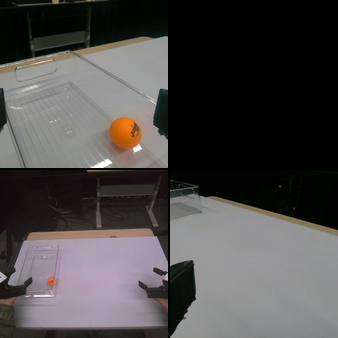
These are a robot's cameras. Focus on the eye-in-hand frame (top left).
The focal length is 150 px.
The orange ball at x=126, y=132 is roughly 0.04 meters across.
